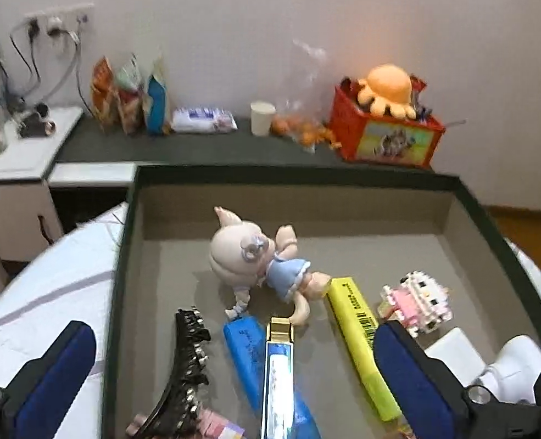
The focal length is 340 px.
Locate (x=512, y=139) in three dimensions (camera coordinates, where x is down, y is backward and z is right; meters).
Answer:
(-0.390, -1.315, 1.200)

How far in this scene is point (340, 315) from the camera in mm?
211

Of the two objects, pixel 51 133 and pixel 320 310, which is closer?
pixel 320 310

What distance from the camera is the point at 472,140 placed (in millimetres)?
1293

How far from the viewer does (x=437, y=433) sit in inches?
2.60

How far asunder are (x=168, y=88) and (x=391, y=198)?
0.918 metres

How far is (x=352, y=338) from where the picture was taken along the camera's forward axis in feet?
0.644

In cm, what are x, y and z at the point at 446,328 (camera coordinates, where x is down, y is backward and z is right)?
(8.1, -22.5, 13.7)

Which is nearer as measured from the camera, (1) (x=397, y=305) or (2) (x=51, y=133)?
(1) (x=397, y=305)

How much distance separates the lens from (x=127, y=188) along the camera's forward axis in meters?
0.809

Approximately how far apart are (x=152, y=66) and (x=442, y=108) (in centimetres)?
106.9

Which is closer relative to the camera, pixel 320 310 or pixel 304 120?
pixel 320 310

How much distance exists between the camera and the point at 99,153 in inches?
33.40

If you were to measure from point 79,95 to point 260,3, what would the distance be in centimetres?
64.9

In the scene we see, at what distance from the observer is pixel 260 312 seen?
8.45 inches

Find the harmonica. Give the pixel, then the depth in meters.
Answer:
[278,400], 0.138 meters

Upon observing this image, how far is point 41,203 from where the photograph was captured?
0.755 meters

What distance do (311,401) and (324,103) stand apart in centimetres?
106.9
